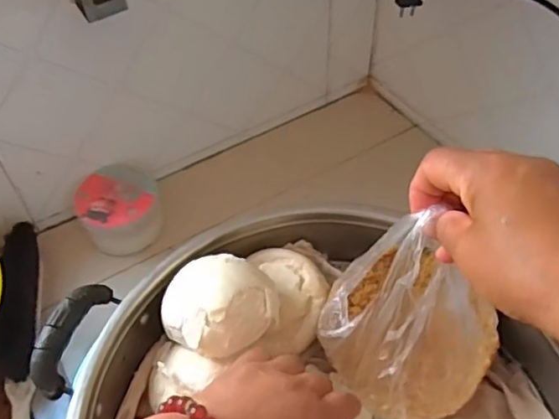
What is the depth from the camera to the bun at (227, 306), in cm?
42.4
